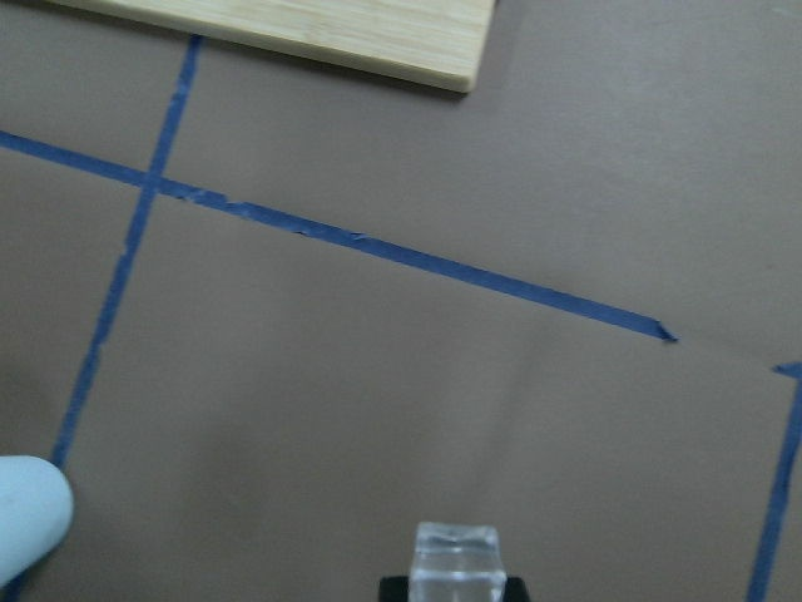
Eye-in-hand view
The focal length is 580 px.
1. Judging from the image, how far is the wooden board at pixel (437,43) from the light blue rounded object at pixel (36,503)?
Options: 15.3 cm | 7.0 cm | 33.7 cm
33.7 cm
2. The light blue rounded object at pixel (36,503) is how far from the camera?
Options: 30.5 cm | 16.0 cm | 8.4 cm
30.5 cm
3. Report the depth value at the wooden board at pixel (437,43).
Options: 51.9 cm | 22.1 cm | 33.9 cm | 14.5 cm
33.9 cm
